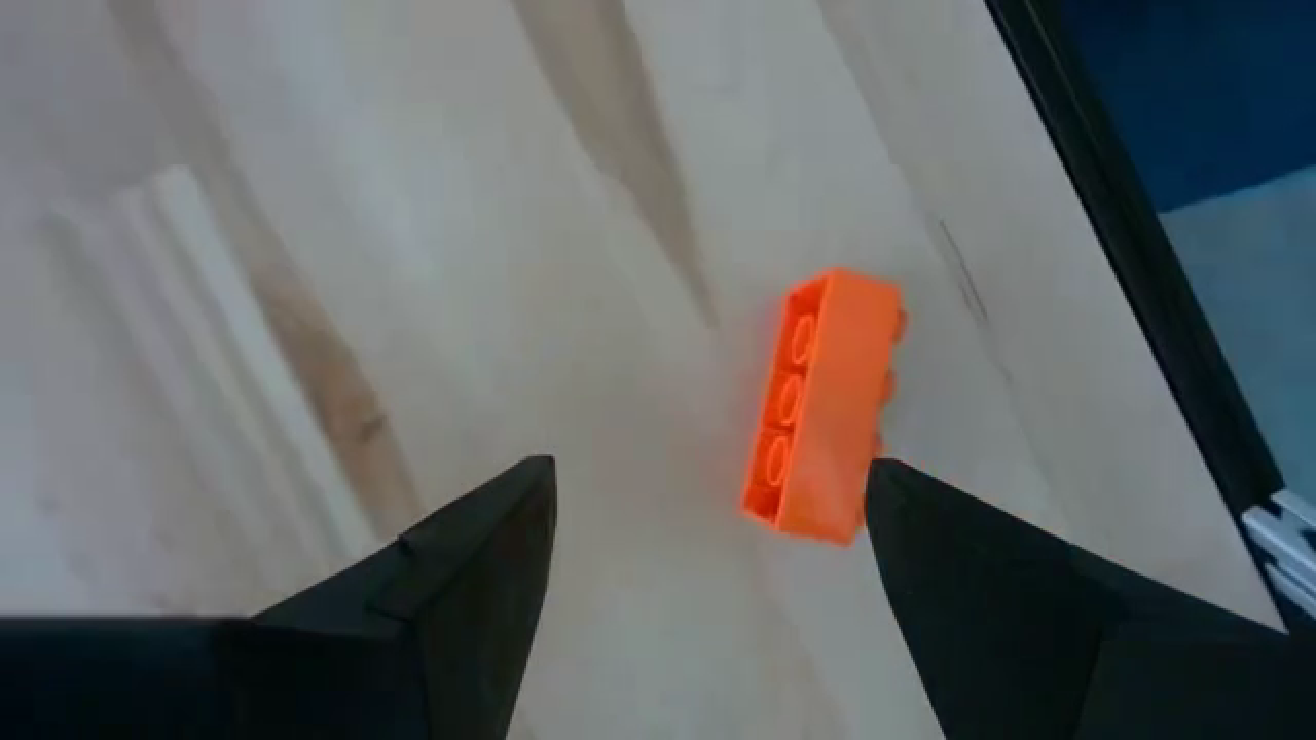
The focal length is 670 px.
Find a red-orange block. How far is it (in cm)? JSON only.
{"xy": [825, 403], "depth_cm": 15.3}
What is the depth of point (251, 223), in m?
0.17
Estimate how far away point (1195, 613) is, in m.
0.06
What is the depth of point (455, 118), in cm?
17.8
